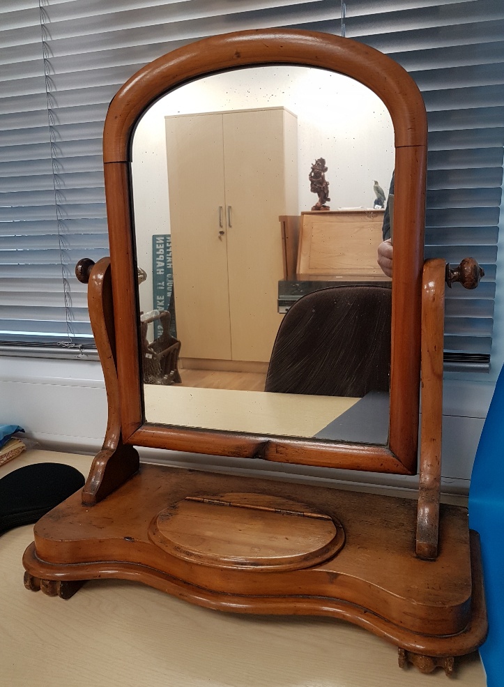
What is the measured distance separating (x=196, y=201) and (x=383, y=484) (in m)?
0.51

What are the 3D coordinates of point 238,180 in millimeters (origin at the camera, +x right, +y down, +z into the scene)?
(-17, -199, 707)

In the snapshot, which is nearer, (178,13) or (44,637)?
(44,637)

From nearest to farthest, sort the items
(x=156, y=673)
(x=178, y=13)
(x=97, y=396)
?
(x=156, y=673)
(x=178, y=13)
(x=97, y=396)

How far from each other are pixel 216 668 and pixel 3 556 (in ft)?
1.21

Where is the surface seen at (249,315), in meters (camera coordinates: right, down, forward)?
(0.00, -0.04, 0.73)

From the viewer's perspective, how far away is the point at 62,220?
1049 millimetres

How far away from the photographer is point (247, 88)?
27.1 inches

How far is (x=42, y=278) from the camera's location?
3.59 ft

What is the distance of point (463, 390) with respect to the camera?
33.1 inches

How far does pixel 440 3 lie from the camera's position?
0.76 m

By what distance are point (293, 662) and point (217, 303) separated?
0.42m

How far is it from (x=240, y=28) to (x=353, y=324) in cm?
49

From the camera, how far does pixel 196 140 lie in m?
0.72

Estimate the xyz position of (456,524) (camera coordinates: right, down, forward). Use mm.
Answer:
(244, 217, 690)

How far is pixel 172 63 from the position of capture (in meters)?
0.69

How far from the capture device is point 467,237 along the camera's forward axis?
2.64ft

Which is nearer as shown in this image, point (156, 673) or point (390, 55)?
point (156, 673)

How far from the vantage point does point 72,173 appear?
3.34 ft

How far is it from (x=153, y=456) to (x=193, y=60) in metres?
0.64

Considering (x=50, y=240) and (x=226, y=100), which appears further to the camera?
(x=50, y=240)

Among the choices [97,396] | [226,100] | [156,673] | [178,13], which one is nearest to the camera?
[156,673]

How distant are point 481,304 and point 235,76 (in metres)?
0.45
